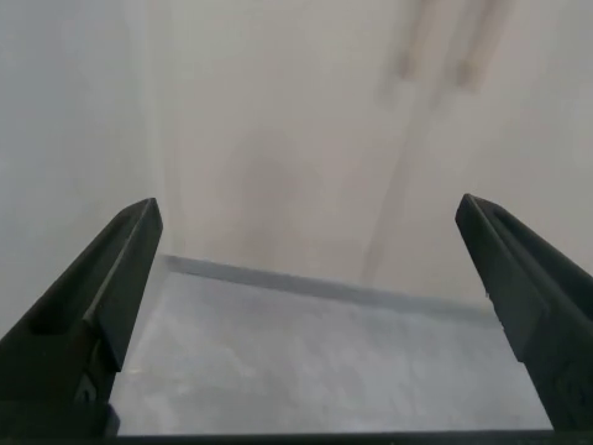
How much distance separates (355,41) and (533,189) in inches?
15.35

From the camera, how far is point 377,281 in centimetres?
83.9

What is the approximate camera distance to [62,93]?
1.512ft

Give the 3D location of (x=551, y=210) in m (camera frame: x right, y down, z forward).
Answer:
(0.440, -0.020, 0.704)

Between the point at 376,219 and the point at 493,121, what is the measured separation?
0.802 ft

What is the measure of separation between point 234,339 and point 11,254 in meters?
0.496

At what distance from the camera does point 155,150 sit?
2.231 ft

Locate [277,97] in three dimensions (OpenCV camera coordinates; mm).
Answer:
(-29, -188, 606)

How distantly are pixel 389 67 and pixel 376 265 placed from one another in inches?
15.30

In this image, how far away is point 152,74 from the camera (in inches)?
23.57

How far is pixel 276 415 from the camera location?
730mm

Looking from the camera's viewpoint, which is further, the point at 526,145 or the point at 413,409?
the point at 413,409

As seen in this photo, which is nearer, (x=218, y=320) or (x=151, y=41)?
(x=151, y=41)

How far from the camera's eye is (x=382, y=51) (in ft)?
1.820

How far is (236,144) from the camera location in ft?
2.166

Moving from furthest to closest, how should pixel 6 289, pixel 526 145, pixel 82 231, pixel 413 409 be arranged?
pixel 413 409 → pixel 526 145 → pixel 82 231 → pixel 6 289

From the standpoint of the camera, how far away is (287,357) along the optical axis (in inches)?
32.34

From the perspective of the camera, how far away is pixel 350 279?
841mm

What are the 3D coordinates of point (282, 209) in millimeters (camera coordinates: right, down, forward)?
(-26, -24, 738)

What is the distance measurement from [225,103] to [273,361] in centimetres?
50.6

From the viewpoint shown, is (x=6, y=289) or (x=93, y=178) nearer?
(x=6, y=289)

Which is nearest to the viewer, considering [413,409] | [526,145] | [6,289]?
[6,289]

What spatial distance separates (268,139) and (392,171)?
8.27 inches
